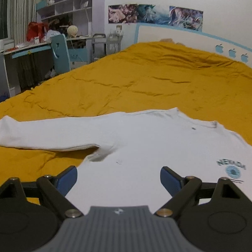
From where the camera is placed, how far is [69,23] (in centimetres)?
213.9

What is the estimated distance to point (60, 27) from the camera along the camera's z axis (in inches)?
83.23

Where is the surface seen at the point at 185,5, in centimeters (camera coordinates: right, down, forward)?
(76.1, -152.8, 142.2)

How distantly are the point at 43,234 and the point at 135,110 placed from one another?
569 millimetres

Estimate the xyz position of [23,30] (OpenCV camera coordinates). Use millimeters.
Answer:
(-1746, -1678, 1889)

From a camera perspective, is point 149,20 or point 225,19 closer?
point 225,19

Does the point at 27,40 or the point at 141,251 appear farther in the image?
the point at 27,40

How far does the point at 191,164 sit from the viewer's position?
0.363 metres

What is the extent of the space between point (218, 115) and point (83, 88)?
0.661 m

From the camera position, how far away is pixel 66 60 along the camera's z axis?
1.250 meters

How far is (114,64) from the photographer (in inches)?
47.55

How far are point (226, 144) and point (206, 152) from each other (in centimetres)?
10.2

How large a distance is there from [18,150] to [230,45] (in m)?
2.130

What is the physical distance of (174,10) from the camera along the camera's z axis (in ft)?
5.011

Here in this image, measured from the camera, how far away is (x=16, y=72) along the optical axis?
6.556 ft

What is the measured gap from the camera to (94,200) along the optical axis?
26.4 centimetres
